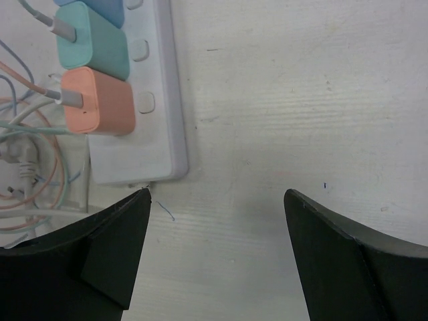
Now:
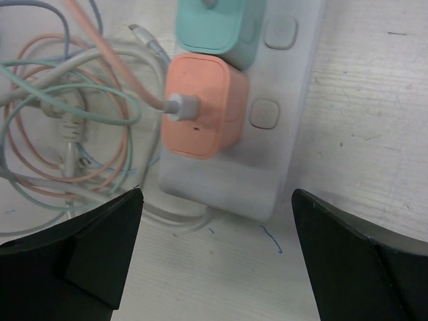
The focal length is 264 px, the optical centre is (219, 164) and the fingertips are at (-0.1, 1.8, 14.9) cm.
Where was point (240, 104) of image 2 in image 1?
[123, 98]
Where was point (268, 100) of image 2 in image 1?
[145, 93]
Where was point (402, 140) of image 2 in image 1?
[231, 117]
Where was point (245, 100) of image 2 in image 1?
[131, 98]
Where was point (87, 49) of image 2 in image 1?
[28, 105]
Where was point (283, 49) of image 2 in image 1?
[143, 59]
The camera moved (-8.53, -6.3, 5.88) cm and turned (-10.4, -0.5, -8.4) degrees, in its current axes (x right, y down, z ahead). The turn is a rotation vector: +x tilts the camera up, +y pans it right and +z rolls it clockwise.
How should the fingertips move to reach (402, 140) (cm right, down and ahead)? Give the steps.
Match in image 1: (231, 117)
Lens distortion: small
With the camera's turn undone = (231, 117) rotated by (10.4, 0.5, 8.4) degrees = (245, 68)
Parallax in x = 245 - 402 = -157 px
Pixels from centre = 245 - 219 = 26 px
Depth = (focal length * move right - pixels from centre * move ahead) / parallax = (264 * (-8.53) - 26 * 5.88) / (-157) = (-2251.92 - 152.88) / (-157) = -2404.8 / (-157) = 15.3 cm
Right of the camera: about 10.8 cm
Down from the camera: about -1.4 cm
Offset = (right, down, depth) - fingertips = (10.8, -1.4, 15.3) - (-0.1, 1.8, 14.9) = (10.9, -3.2, 0.4) cm
Would closing now pinch that exact spot? no
